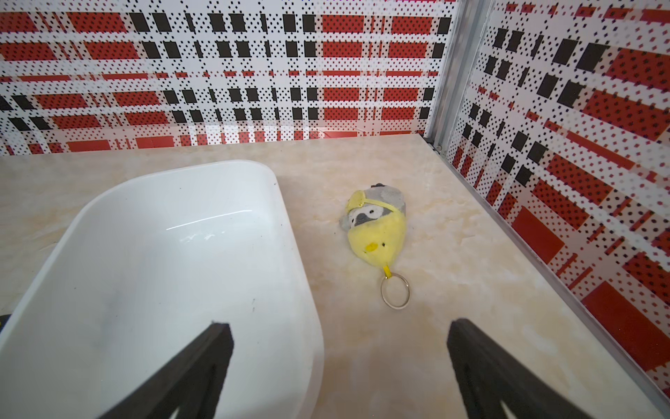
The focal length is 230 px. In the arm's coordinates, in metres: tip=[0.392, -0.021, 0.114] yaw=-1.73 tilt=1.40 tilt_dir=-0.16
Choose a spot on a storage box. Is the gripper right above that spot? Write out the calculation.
Storage box: at (163, 272)
Spot straight below the gripper: (335, 418)
Offset right in the picture ~ -0.176 m
Offset up in the picture ~ 0.104 m
Picture right, in the arm's axes = (cos(yaw), sin(yaw)) = (cos(-1.73), sin(-1.73)) = (-0.159, -0.987)
Picture up, in the arm's axes = (-sin(yaw), cos(yaw)) = (0.987, -0.159)
Move = offset right * picture right + offset up * picture up = -0.176 * (-0.159, -0.987) + 0.104 * (0.987, -0.159) = (0.131, 0.157) m
New position = tip + move = (0.392, -0.021) + (0.131, 0.157) = (0.523, 0.136) m
Length of the move = sqrt(0.131**2 + 0.157**2) = 0.204 m
Lined up (within 0.02 m)? 0.204 >= 0.02, so no
